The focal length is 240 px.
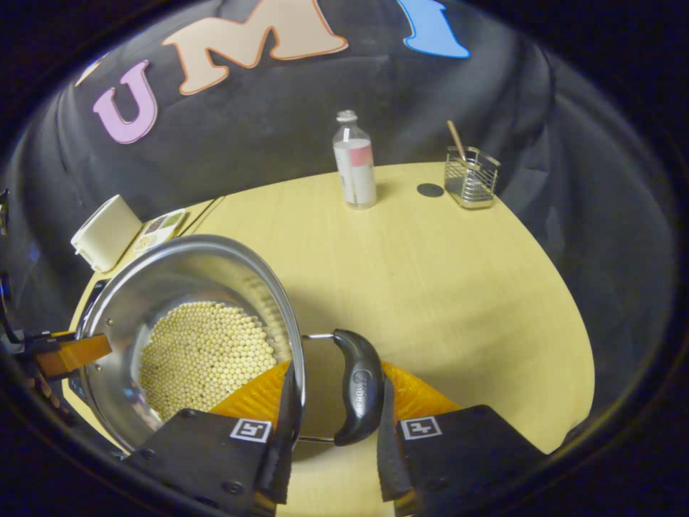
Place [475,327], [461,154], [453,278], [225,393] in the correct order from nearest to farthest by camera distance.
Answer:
[225,393], [475,327], [453,278], [461,154]

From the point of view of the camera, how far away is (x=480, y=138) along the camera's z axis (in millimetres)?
420

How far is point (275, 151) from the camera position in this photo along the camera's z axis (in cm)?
46.0

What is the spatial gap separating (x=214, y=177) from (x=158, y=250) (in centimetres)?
41.7

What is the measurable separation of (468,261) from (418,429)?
27.5cm

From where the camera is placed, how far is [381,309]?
25.7cm

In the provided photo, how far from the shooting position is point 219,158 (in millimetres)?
450

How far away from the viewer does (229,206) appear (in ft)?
1.62

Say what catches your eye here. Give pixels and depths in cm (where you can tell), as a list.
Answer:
- wire holder [470, 179]
- pot [179, 276]: 19.6 cm
- small bottle [355, 161]: 32.8 cm

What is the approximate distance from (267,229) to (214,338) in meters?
0.26

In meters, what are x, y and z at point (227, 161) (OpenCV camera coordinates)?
(-0.281, -0.274, 0.462)

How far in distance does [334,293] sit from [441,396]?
209 mm

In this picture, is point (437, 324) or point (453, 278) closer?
point (437, 324)

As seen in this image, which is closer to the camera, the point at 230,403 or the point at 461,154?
the point at 230,403

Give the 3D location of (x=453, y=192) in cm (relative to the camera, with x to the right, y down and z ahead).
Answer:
(20.1, -13.9, 37.3)

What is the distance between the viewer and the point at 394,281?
28.2 cm

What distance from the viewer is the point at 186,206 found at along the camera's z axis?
54.5 cm

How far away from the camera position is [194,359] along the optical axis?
6.71 inches
